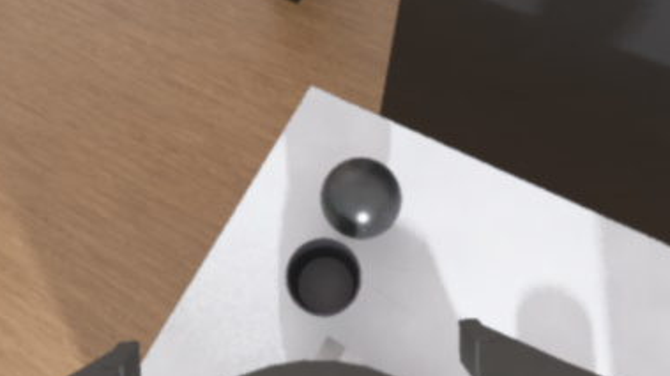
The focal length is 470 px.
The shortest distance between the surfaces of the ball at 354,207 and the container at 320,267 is 1.3 cm.
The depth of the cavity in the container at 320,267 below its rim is 5.7 cm.
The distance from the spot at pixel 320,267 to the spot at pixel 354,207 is 7.0 cm.
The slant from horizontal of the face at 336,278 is 0 deg.
